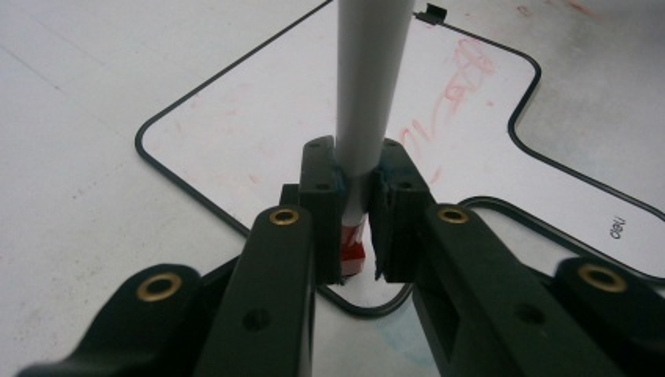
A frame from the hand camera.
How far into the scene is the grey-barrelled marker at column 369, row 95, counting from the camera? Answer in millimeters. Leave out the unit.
77
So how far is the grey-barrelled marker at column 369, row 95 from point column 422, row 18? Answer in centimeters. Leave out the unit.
20.7
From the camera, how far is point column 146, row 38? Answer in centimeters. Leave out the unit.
23.6
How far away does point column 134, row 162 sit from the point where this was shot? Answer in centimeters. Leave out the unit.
17.4
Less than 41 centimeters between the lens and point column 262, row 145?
Yep
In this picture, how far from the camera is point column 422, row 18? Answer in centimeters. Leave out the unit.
24.7
